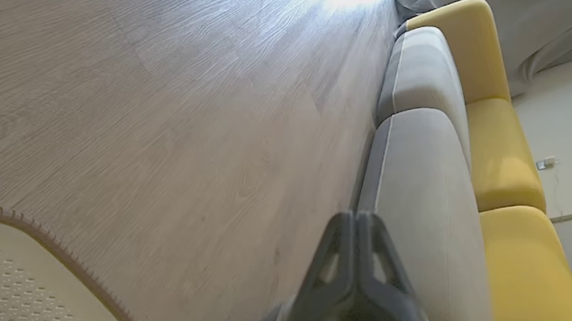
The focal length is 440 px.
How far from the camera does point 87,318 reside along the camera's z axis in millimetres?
432

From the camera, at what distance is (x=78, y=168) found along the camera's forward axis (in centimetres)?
61.7

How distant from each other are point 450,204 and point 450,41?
1.92 metres

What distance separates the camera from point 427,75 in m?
2.00

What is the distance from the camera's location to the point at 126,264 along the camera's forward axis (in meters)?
0.64

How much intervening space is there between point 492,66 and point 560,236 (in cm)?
128.0

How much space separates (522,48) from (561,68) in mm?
412

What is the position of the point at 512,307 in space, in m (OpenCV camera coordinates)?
(0.782, 0.513, 1.414)

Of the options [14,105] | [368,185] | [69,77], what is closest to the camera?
[14,105]

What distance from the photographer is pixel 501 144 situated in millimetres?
2278

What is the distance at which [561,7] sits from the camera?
3.16m

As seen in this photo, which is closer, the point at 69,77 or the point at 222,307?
the point at 69,77

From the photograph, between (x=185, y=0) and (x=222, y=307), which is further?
(x=185, y=0)

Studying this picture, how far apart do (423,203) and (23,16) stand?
97.8cm

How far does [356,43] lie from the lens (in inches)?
80.21

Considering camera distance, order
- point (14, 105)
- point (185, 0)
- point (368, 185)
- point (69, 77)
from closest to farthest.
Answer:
point (14, 105) → point (69, 77) → point (185, 0) → point (368, 185)

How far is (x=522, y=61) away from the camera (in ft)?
11.06

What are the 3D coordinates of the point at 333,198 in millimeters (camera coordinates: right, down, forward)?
(144, 115, 1343)

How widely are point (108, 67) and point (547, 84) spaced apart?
351.9 cm

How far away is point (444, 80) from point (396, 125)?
483mm

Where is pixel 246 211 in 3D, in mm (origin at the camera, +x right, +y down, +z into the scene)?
(-77, 103, 912)

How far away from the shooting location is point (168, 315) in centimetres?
67.7

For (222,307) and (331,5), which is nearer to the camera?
(222,307)
